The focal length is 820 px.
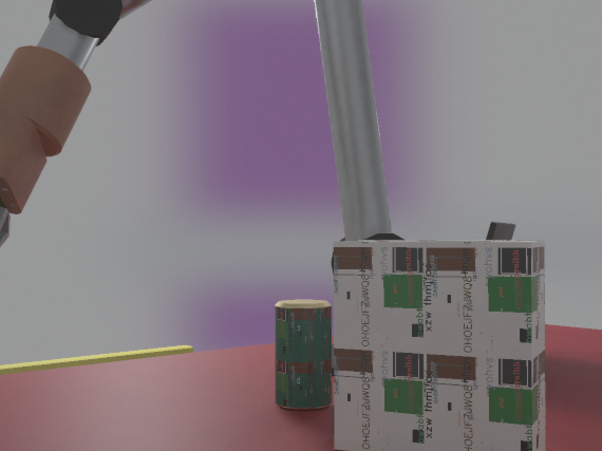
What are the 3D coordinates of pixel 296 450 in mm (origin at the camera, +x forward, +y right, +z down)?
(759, -4, 210)

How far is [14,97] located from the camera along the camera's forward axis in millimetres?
685

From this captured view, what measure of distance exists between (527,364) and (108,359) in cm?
207.7

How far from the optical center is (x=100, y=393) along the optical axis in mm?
1029

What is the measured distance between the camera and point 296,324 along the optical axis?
919 mm

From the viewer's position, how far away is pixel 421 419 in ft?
2.08

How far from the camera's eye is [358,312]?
65.6 centimetres

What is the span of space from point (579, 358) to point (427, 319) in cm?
76.0

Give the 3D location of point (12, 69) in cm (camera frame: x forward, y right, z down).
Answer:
(70.2, -24.9, -13.5)

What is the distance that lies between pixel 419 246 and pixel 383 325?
2.74 inches

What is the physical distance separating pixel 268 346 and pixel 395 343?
814 mm

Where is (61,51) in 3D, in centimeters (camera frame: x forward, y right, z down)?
(72.5, -21.3, -15.5)

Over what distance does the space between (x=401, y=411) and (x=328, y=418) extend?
10.20 inches

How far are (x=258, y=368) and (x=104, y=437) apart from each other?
0.43m

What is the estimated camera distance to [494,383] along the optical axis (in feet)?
2.00

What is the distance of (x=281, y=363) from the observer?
929mm

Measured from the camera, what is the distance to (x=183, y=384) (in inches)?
42.67

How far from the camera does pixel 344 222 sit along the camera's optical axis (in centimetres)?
79.6
